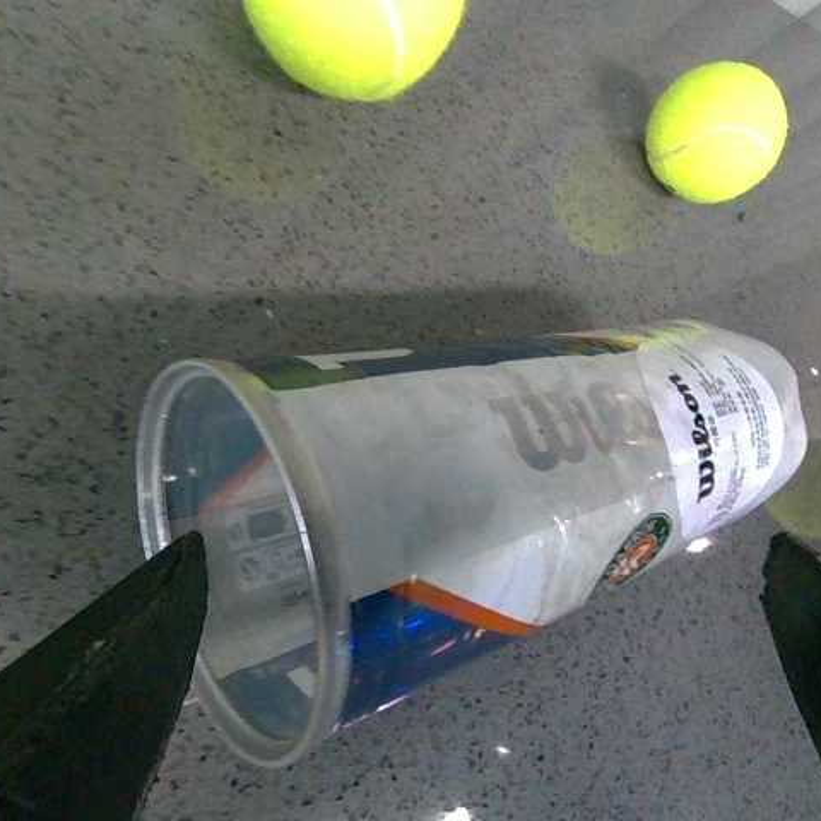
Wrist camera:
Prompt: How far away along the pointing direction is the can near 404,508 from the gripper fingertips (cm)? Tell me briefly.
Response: The approach-axis offset between the TCP and the can near 404,508 is 1.7 cm.

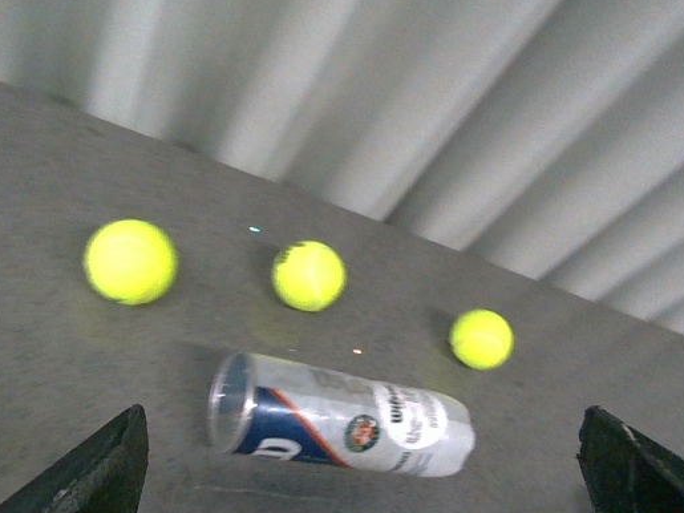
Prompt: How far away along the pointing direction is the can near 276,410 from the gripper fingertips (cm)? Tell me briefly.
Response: The approach-axis offset between the TCP and the can near 276,410 is 19.6 cm.

